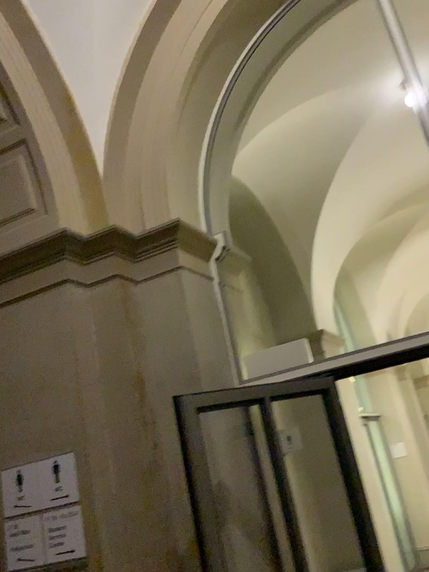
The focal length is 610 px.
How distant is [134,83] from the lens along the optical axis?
10.7 ft

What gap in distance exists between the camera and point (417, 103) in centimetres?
306

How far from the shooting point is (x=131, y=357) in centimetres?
295

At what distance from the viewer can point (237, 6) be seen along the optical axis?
330cm

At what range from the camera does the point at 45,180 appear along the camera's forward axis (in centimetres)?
310

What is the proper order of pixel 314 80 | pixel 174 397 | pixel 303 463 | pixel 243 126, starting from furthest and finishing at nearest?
pixel 314 80
pixel 243 126
pixel 174 397
pixel 303 463

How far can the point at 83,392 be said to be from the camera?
2.80m

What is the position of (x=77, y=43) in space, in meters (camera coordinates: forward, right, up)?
(3.08, -0.71, 1.25)

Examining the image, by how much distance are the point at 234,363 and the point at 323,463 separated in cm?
72

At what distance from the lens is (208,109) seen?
3.53 metres

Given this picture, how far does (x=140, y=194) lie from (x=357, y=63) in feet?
8.73

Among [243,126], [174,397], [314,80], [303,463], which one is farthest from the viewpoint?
[314,80]

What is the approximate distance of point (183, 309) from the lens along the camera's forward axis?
10.1 feet

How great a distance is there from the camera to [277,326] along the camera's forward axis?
12.0ft

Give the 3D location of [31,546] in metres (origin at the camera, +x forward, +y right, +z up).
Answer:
(2.74, -0.79, -1.13)

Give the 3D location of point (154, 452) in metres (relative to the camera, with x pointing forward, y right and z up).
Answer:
(2.82, -0.27, -0.75)

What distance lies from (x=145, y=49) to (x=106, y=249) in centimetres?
116

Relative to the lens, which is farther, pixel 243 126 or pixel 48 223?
pixel 243 126

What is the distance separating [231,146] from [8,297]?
166 cm

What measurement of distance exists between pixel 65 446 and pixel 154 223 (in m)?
1.15

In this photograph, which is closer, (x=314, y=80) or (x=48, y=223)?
(x=48, y=223)

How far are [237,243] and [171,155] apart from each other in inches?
33.9

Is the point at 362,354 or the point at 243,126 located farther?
the point at 243,126
